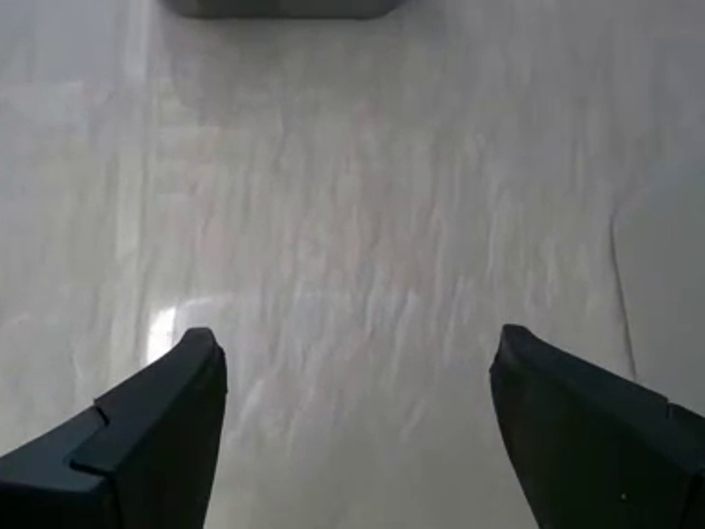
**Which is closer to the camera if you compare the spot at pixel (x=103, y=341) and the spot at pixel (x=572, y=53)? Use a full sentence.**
Checking the spot at pixel (x=103, y=341) against the spot at pixel (x=572, y=53), the one with less depth is the spot at pixel (x=103, y=341).

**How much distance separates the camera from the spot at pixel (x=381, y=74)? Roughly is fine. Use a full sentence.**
From where the picture was taken, the spot at pixel (x=381, y=74) is about 28 centimetres away.

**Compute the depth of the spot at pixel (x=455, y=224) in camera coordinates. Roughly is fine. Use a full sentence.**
The estimated depth of the spot at pixel (x=455, y=224) from the camera is 26 centimetres.

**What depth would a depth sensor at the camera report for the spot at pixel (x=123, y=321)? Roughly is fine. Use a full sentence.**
Along the camera's viewing axis, the spot at pixel (x=123, y=321) is 24 centimetres out.

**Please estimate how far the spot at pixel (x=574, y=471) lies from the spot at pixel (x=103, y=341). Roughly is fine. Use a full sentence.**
Taking depth into account, the spot at pixel (x=574, y=471) and the spot at pixel (x=103, y=341) are 21 centimetres apart.

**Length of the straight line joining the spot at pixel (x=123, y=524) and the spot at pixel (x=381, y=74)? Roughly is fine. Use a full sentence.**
The actual distance between the spot at pixel (x=123, y=524) and the spot at pixel (x=381, y=74) is close to 25 centimetres.

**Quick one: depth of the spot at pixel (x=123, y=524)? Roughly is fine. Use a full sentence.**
Relative to the camera, the spot at pixel (x=123, y=524) sits at a depth of 6 centimetres.

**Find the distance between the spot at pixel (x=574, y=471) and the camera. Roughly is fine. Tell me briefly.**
The spot at pixel (x=574, y=471) sits 8 centimetres from the camera.

